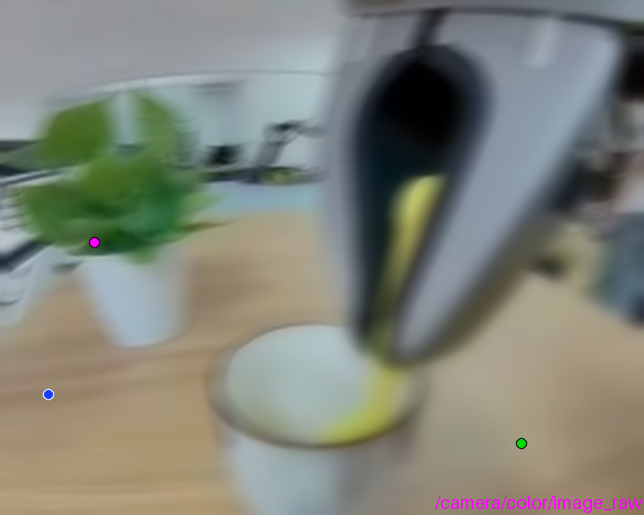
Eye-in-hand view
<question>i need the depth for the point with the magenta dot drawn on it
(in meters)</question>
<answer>~0.270 meters</answer>
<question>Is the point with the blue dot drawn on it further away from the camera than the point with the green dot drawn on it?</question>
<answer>yep</answer>
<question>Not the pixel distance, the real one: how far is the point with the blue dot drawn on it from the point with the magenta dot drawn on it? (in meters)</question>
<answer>~0.138 meters</answer>
